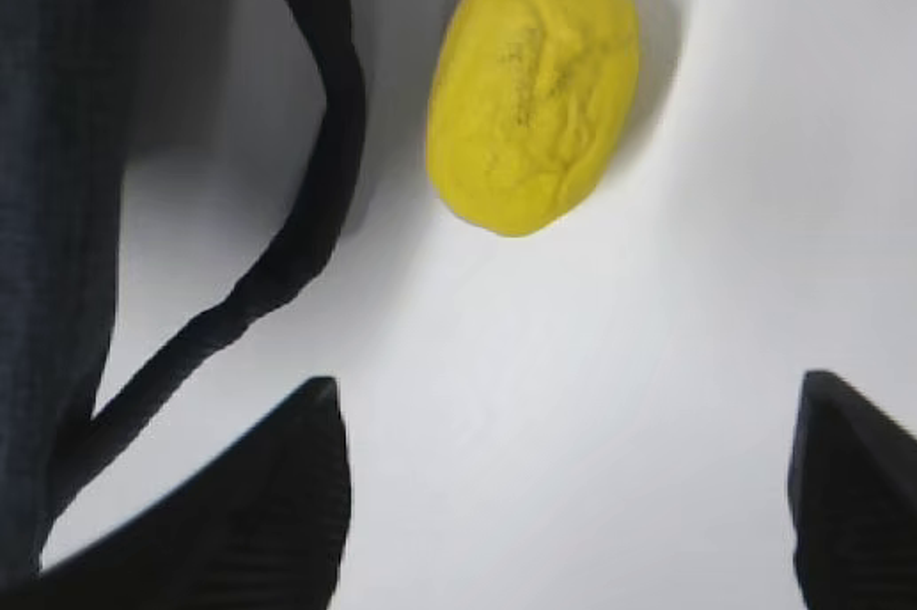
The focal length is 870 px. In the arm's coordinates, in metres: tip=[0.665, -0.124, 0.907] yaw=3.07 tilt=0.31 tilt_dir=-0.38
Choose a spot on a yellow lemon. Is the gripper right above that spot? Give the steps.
Yellow lemon: at (532, 89)
Spot straight below the gripper: (681, 209)
Offset right in the picture: about -0.028 m
Offset up in the picture: about 0.036 m
Picture right, in the arm's axes = (cos(yaw), sin(yaw)) = (cos(3.07), sin(3.07)) = (-0.997, 0.072)
Picture up, in the arm's axes = (-sin(yaw), cos(yaw)) = (-0.072, -0.997)
Move = offset right * picture right + offset up * picture up = -0.028 * (-0.997, 0.072) + 0.036 * (-0.072, -0.997) = (0.025, -0.038) m
Target = tip + move = (0.665, -0.124) + (0.025, -0.038) = (0.690, -0.162) m
Length of the move = sqrt(0.025^2 + (-0.038)^2) = 0.045 m
Lined up (within 0.02 m)? 0.045 >= 0.02, so no
